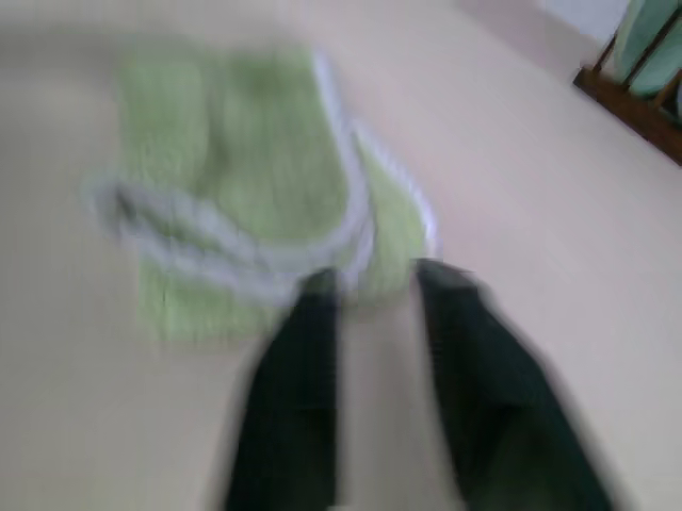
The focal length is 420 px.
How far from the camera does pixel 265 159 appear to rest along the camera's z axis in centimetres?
18.2

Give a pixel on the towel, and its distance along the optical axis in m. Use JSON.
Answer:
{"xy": [245, 182], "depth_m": 0.169}

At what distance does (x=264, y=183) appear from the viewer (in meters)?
0.17

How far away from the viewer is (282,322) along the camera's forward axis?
0.251 feet

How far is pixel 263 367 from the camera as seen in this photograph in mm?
68

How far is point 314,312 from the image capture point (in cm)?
7.7
